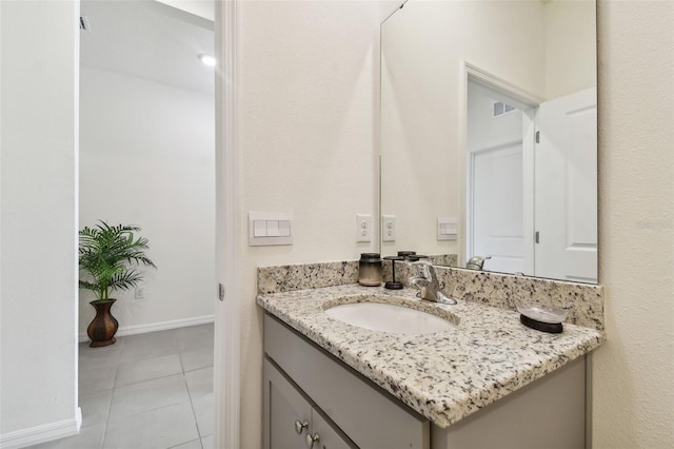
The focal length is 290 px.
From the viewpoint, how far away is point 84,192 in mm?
2752

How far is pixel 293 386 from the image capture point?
2.62ft

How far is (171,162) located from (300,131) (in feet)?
8.70

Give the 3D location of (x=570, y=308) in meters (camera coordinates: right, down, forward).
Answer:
(0.54, 0.20, 0.69)

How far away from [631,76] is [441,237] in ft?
2.07

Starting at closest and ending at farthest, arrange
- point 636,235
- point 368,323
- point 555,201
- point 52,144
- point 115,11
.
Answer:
point 636,235
point 555,201
point 368,323
point 52,144
point 115,11

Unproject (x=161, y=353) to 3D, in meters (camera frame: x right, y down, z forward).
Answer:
(-1.49, 1.09, 2.49)

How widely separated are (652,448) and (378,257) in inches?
31.3

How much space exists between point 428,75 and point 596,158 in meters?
0.68

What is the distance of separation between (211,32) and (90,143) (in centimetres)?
158

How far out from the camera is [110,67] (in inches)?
110

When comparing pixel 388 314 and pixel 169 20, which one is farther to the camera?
pixel 169 20

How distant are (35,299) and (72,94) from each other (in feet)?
3.32

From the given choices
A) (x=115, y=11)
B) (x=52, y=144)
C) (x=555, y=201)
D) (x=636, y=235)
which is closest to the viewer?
(x=636, y=235)

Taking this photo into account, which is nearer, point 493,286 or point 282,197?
point 493,286

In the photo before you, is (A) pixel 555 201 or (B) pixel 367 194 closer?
(A) pixel 555 201

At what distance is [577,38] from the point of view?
718mm

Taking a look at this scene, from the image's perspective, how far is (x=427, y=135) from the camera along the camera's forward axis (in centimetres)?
115

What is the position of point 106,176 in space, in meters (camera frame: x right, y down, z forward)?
(-2.22, -0.46, 2.83)

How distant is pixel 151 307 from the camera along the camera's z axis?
3.03m

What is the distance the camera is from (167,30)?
7.50ft

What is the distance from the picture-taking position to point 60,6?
1405 mm

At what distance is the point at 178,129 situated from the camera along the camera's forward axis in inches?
126
